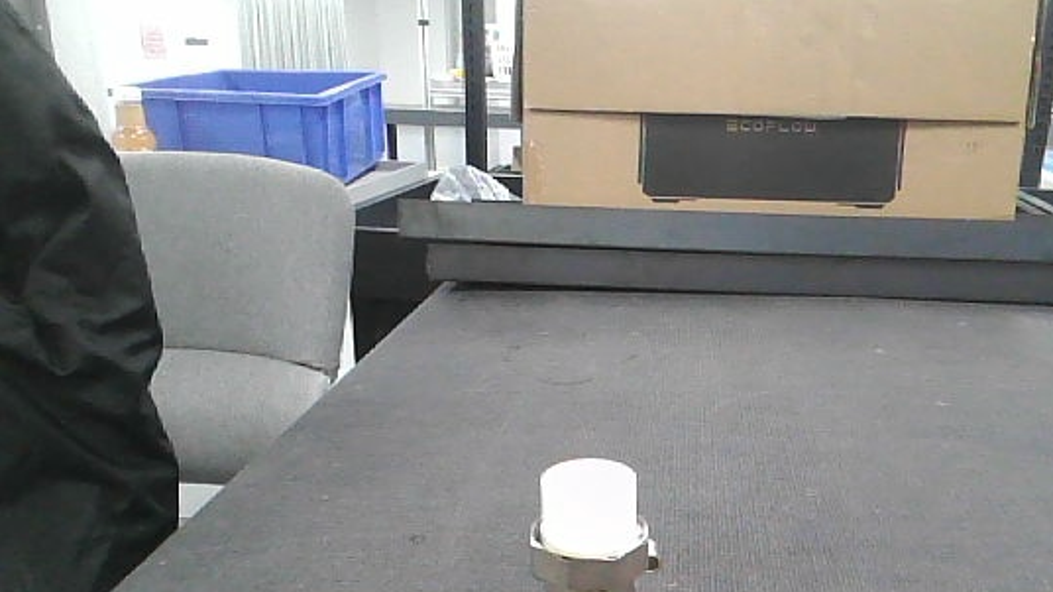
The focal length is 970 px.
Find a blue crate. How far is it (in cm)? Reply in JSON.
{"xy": [264, 113], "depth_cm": 156.2}
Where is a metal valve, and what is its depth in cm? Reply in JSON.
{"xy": [588, 528], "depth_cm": 31.2}
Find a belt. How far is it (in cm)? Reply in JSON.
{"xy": [943, 478], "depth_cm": 52.8}
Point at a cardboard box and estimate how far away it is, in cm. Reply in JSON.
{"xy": [776, 89], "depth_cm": 90.6}
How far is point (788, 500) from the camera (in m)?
0.51
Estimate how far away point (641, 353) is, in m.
0.74
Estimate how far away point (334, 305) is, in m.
1.22
